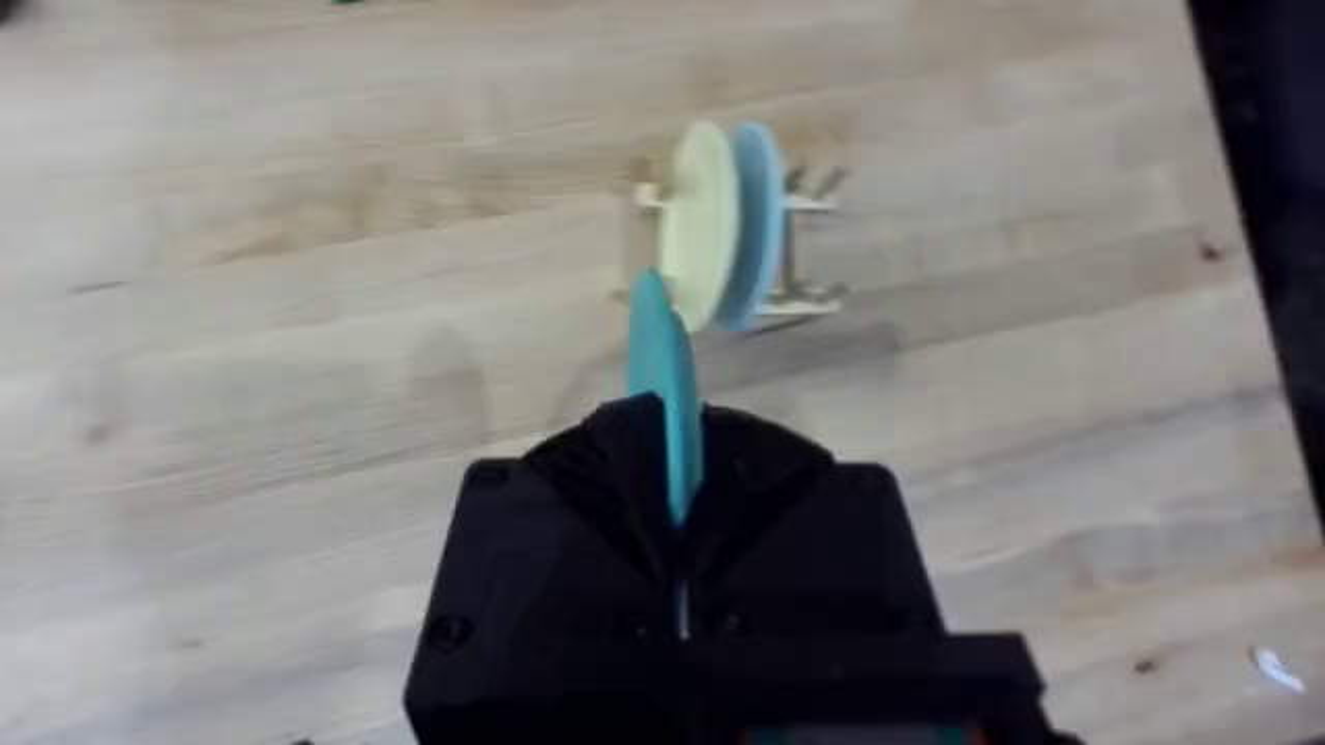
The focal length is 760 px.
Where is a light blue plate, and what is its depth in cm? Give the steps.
Pixel: (756, 154)
Opposite edges: (746, 327), (763, 125)
Apparent span = √((763 − 746)² + (327 − 125)²) = 203 px
Actual span ≈ 10.5 cm
Distance from the camera = focal length × actual span ÷ apparent span = 760 × 10.5 ÷ 203 = 39.3 cm
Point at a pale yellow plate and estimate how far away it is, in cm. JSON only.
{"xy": [700, 214], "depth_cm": 40.7}
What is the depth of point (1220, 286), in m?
0.532
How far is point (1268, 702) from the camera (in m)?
0.506
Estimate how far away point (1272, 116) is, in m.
1.056
